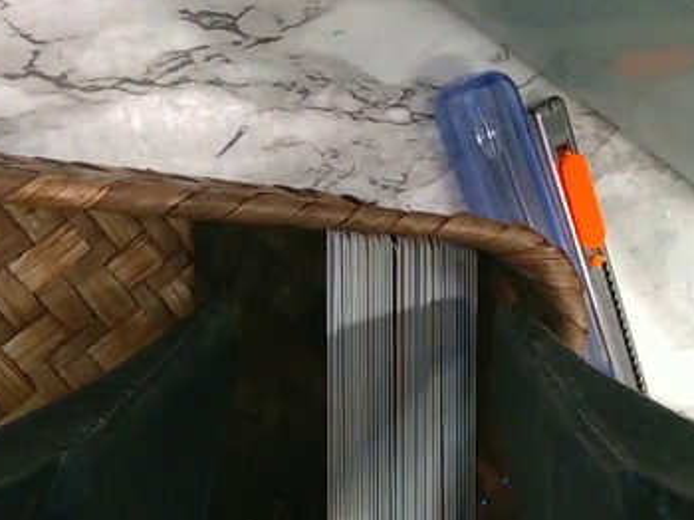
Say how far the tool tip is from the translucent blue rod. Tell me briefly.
Around 7.7 cm, I'd say.
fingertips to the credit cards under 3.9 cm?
yep
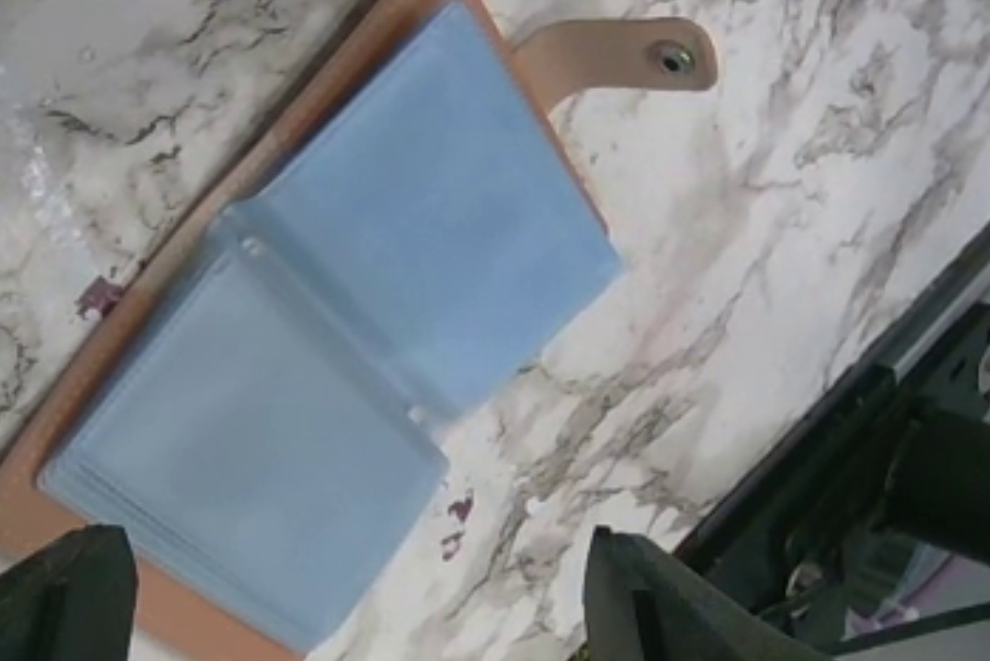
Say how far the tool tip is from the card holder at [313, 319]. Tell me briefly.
Around 10.9 cm, I'd say.
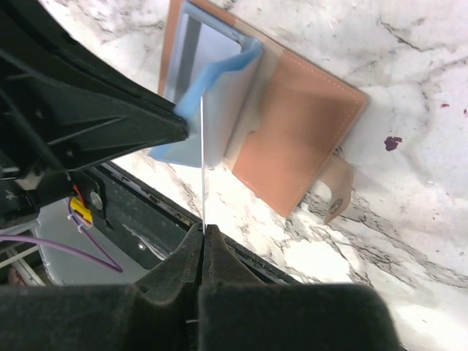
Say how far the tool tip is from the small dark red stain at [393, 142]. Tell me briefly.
Around 11.6 cm, I'd say.
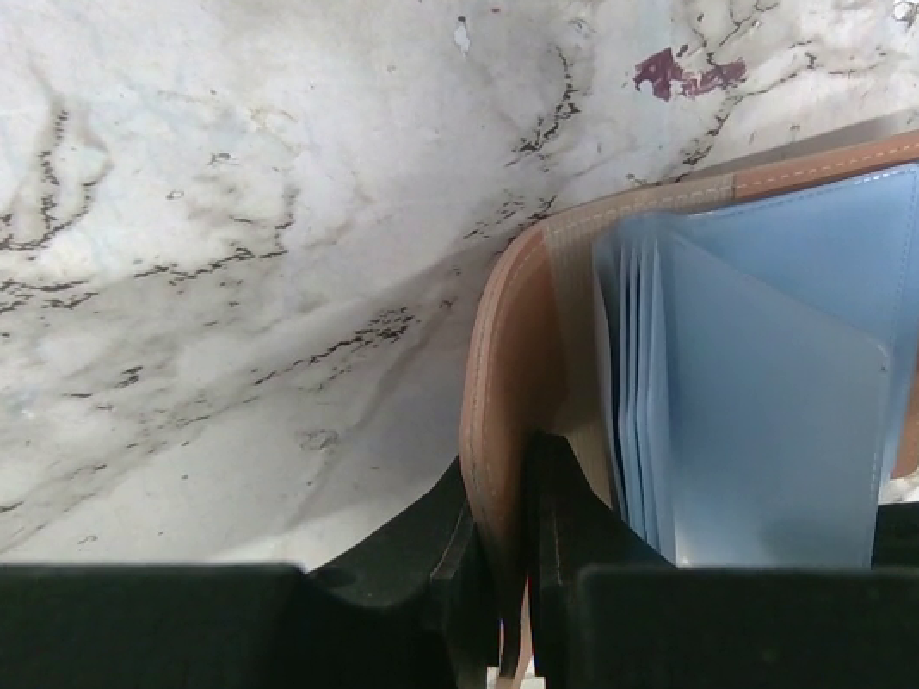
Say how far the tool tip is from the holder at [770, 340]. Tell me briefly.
Around 5.8 cm, I'd say.
